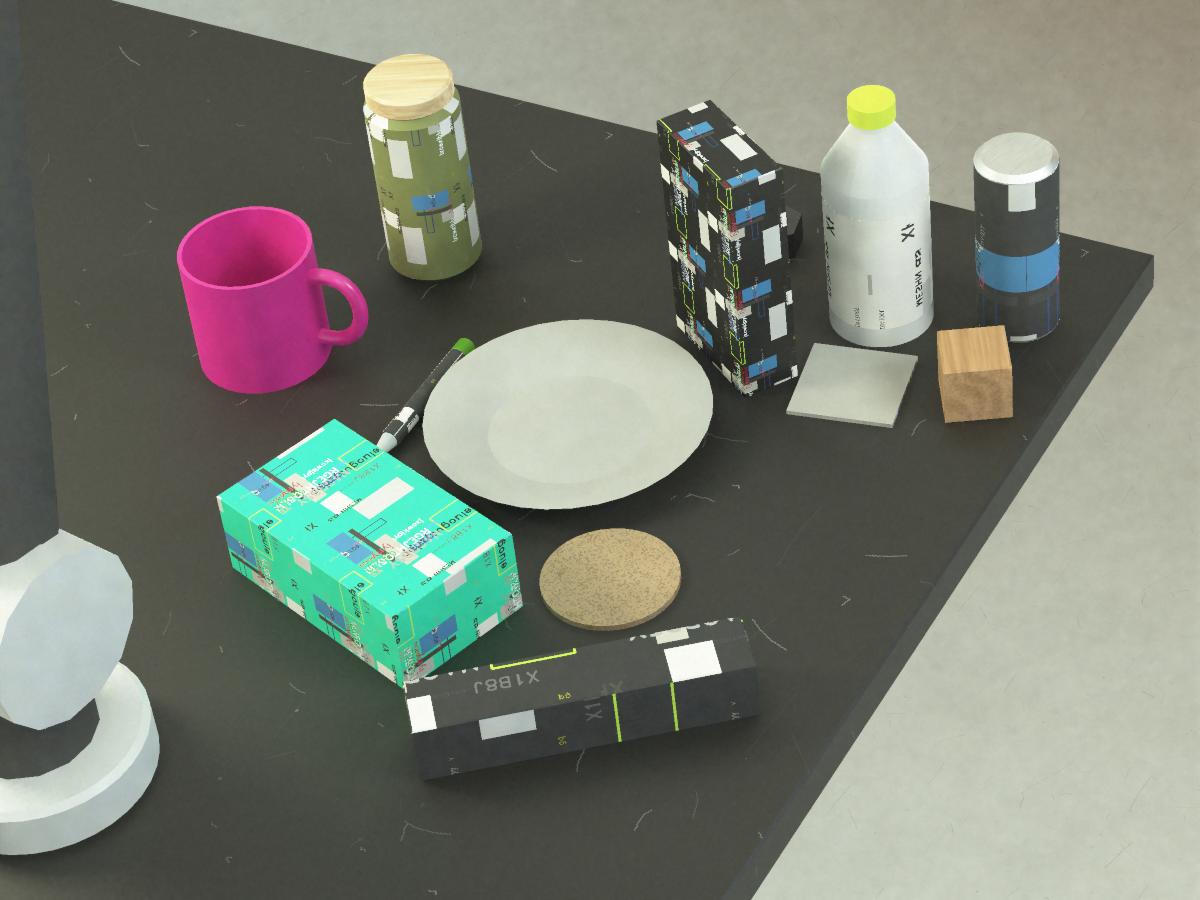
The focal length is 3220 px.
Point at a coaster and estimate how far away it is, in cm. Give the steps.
Pixel: (610, 579)
Opposite edges: (540, 586), (680, 572)
Size in pixels = sqrt((680 - 540)**2 + (586 - 572)**2) = 141 px
True size ~ 8.5 cm
Depth = focal length * true size / size in pixels = 3220 * 8.5 / 141 = 194.1 cm
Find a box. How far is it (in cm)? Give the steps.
Pixel: (582, 698)
Opposite edges: (411, 731), (755, 663)
Size in pixels = sqrt((755 - 411)**2 + (731 - 663)**2) = 351 px
True size ~ 19.8 cm
Depth = focal length * true size / size in pixels = 3220 * 19.8 / 351 = 181.6 cm
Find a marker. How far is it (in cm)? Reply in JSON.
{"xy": [421, 398], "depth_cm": 206.8}
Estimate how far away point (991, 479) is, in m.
1.976
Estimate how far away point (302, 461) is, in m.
1.958
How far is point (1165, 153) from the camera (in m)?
3.236
